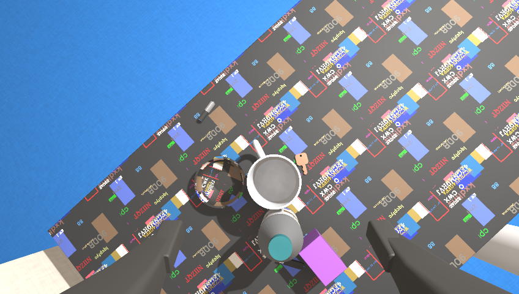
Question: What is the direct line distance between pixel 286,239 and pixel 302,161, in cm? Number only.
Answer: 20.1

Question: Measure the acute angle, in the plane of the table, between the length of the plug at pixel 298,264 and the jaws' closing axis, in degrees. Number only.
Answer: 15

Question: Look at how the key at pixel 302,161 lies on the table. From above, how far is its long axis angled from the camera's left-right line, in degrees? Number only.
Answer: 76

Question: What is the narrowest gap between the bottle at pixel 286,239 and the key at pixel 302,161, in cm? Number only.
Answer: 7.0

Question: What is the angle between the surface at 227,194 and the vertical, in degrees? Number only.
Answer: 61

